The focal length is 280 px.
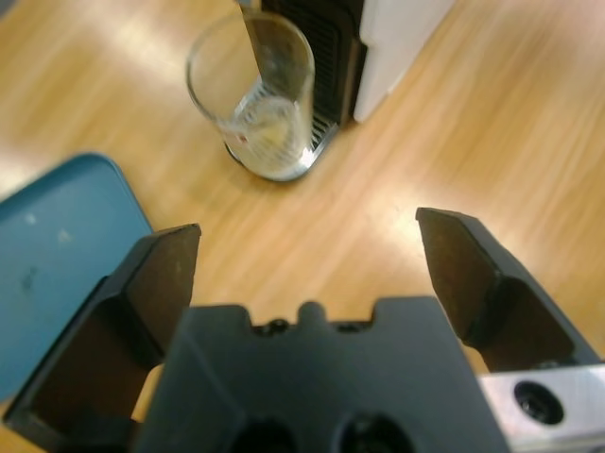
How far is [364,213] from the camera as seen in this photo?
25.4 centimetres

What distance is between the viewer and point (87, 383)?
0.063m

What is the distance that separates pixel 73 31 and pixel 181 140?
0.603 feet

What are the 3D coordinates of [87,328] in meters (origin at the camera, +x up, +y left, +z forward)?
(-0.020, 0.051, 0.064)

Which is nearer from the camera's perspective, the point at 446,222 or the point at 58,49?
the point at 446,222

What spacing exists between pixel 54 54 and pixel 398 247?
40.5 centimetres

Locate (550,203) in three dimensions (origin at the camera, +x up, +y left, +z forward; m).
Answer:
(0.037, -0.217, 0.250)

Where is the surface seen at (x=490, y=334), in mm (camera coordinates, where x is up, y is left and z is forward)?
(-24, -49, 76)

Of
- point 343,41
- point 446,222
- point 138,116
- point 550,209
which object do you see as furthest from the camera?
point 138,116

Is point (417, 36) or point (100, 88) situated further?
point (100, 88)

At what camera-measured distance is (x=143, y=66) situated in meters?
0.279

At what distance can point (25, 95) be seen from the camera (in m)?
0.278

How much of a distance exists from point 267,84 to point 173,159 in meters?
0.111

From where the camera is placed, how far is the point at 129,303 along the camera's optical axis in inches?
2.87

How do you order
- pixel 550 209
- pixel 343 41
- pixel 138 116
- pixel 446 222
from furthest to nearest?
pixel 138 116 > pixel 550 209 > pixel 343 41 > pixel 446 222

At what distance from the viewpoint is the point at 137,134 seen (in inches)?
10.60

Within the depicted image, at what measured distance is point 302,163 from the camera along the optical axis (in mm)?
233

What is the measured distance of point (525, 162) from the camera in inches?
10.04

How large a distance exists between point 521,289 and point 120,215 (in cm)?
29.6

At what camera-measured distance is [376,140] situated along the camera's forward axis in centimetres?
26.2

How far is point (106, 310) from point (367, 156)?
239 mm

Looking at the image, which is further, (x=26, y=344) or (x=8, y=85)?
(x=8, y=85)

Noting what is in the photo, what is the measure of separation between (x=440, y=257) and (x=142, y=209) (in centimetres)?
26.0
